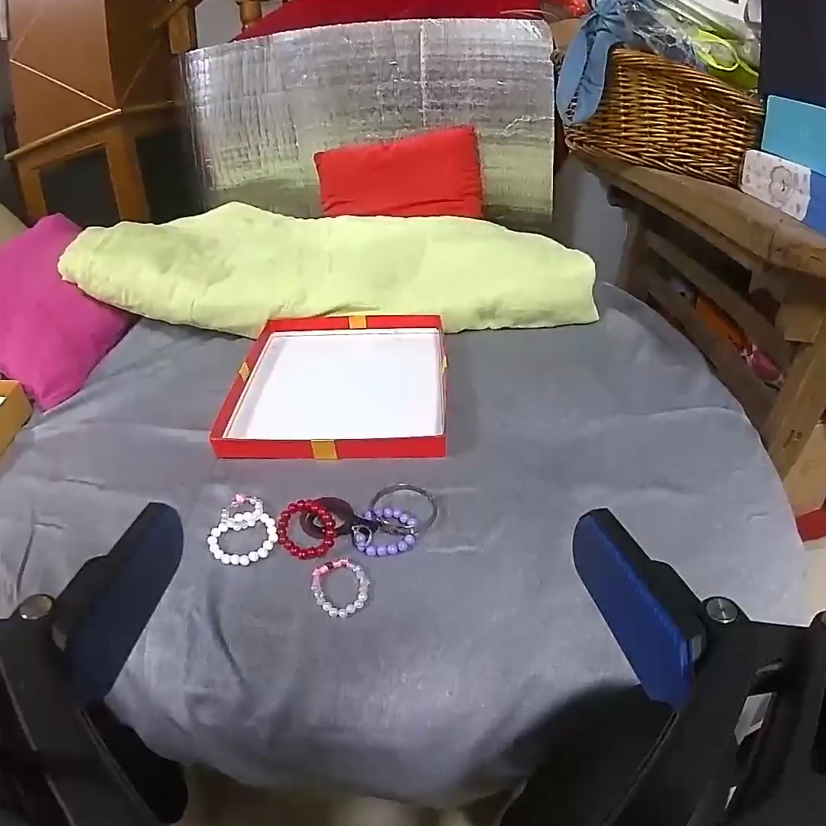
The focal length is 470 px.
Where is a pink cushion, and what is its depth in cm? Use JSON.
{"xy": [11, 310], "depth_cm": 63.8}
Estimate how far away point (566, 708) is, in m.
0.260
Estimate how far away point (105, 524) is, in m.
0.435
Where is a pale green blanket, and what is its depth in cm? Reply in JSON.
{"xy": [228, 268], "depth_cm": 74.8}
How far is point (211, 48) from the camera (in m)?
0.968
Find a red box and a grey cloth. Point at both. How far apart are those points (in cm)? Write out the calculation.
Red box: at (419, 399), depth ≈ 56.7 cm
Grey cloth: at (432, 696), depth ≈ 28.6 cm
Gap in the image plane ≈ 20.6 cm
Depth gap = 56.7 - 28.6 = 28.1 cm
Total distance = √(gap in the image plane² + depth gap²) = √(20.6² + 28.1²) = 34.8 cm
